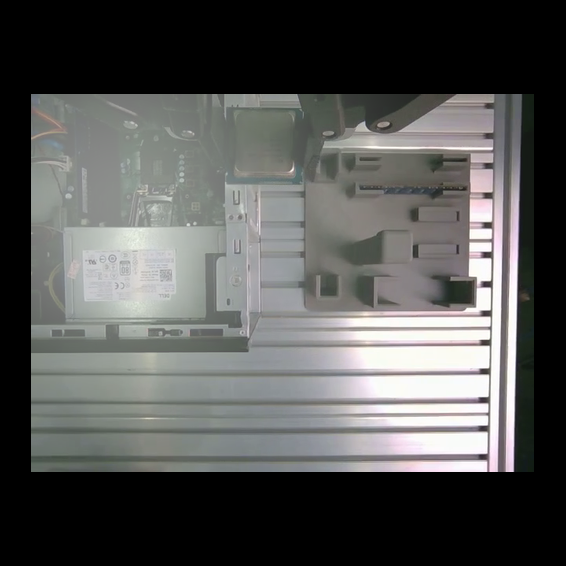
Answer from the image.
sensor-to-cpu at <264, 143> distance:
14cm
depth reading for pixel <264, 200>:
41cm
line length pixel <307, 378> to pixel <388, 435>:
14cm
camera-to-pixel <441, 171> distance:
41cm
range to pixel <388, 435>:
43cm
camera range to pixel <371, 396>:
42cm
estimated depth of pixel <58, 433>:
42cm
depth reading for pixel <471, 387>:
42cm
